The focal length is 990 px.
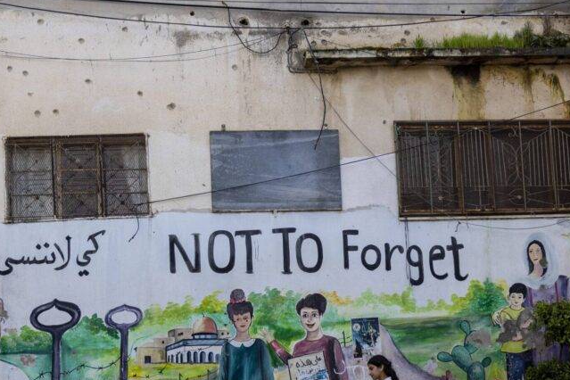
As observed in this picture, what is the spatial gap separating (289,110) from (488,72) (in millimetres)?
2480

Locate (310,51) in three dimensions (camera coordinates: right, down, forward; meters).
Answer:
(0.30, -1.59, 11.40)

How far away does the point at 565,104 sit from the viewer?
1208 cm

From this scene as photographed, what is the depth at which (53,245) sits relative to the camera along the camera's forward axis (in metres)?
10.9

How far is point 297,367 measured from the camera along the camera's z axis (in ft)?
36.6

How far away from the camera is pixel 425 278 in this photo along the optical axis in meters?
11.5

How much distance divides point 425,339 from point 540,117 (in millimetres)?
3030

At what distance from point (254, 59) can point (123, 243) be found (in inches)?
104

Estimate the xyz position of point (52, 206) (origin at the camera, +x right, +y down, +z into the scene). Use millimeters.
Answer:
(-2618, 186, 11036)

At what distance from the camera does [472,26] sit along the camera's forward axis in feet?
39.5

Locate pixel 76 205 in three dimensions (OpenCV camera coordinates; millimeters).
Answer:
(-2354, 176, 11074)

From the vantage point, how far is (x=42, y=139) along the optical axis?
1110cm

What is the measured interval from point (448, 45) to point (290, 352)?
411 centimetres

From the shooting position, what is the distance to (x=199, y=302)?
36.4ft

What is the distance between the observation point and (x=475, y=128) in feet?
38.9

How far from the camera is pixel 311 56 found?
37.4 feet

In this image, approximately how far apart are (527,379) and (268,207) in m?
3.58

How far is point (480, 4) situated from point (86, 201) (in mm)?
5299
